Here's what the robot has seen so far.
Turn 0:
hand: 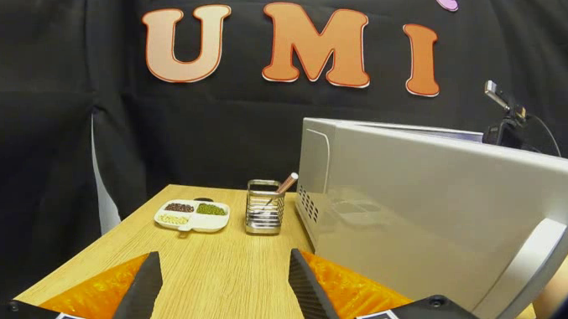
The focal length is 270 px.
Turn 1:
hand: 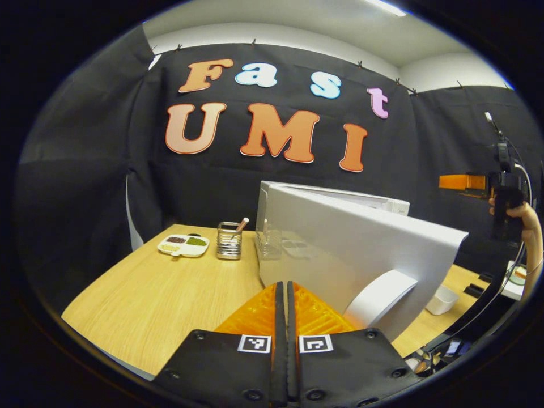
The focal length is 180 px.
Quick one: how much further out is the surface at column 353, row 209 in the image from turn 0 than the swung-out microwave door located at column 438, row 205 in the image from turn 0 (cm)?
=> 14.8 cm
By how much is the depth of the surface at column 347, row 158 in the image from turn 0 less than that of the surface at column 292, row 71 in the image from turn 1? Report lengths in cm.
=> 40.4 cm
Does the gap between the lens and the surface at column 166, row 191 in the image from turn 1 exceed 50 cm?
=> yes
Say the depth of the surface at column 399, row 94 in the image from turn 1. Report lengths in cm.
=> 88.9 cm
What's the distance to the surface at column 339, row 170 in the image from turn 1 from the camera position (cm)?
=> 90.7 cm
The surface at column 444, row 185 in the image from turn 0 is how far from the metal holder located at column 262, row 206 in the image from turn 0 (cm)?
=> 41.2 cm
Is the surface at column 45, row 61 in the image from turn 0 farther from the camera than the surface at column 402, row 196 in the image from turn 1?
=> no
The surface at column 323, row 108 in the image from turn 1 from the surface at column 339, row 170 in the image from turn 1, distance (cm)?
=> 40.7 cm
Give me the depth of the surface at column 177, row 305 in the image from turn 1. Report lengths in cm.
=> 25.9 cm
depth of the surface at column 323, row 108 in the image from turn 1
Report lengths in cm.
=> 83.6 cm
